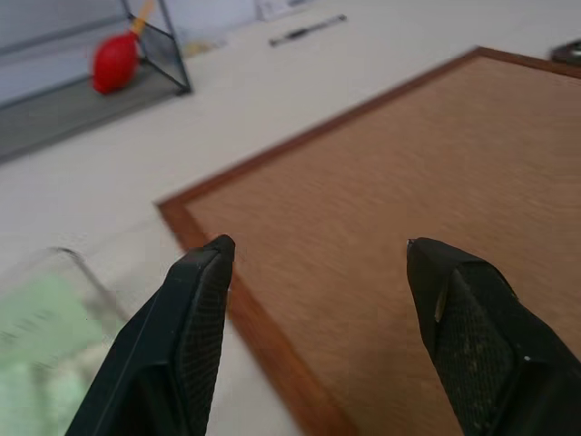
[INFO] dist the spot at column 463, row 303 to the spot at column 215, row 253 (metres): 0.055
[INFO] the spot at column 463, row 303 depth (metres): 0.070
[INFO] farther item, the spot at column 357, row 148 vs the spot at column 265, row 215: spot at column 357, row 148
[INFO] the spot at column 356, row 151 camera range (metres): 0.297
